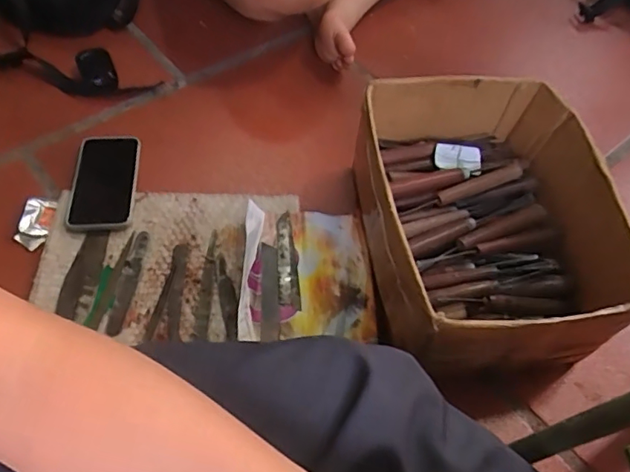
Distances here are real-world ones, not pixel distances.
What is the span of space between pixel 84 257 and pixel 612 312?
1.843 feet

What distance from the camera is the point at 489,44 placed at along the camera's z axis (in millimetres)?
970

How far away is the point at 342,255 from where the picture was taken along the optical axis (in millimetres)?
650

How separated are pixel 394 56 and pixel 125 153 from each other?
534mm

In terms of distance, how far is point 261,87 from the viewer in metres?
0.848

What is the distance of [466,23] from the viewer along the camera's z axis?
99.8cm

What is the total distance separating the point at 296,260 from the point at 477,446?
0.343m

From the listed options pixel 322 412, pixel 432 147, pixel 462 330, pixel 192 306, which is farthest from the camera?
pixel 432 147

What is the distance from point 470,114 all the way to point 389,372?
0.441 m

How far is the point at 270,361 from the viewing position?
1.105ft

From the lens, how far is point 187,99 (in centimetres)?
79.7

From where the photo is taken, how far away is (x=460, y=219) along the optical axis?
2.084 feet

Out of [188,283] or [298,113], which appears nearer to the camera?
[188,283]

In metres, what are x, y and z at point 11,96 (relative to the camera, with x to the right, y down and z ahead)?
(-0.441, -0.204, 0.770)

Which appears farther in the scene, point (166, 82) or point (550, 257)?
point (166, 82)

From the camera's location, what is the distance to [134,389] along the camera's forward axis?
26.4 cm

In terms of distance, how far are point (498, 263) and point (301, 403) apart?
0.362 meters

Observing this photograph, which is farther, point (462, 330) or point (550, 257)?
point (550, 257)

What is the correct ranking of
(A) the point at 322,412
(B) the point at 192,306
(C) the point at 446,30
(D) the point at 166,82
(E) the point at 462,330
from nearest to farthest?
(A) the point at 322,412
(E) the point at 462,330
(B) the point at 192,306
(D) the point at 166,82
(C) the point at 446,30

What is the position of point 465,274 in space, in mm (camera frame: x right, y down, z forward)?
(164, 42, 589)

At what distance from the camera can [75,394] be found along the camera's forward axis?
0.252 metres

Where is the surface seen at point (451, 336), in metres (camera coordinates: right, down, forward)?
(0.121, 0.089, 0.479)

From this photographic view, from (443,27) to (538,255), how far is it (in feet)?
1.870
